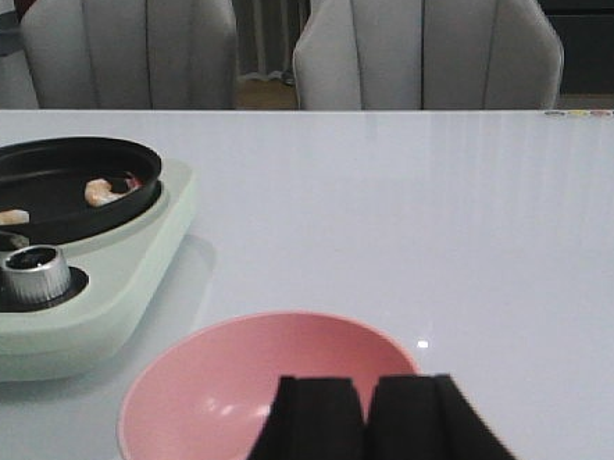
Is the spot at (70, 399) or is the spot at (377, 360) the farther one from the camera? Reply in plain English. The more distant is the spot at (70, 399).
What's nearer the camera in this picture, the spot at (421, 77) or the spot at (153, 339)? Reply in plain English. The spot at (153, 339), I think.
Find the distance between the spot at (510, 64) and the camera. No need to be exact. Reply in plain English. I'd estimate 1.21 m.
Which is closer to where the photo was taken from, the spot at (149, 337) or the spot at (439, 211)? Reply in plain English. The spot at (149, 337) is nearer.
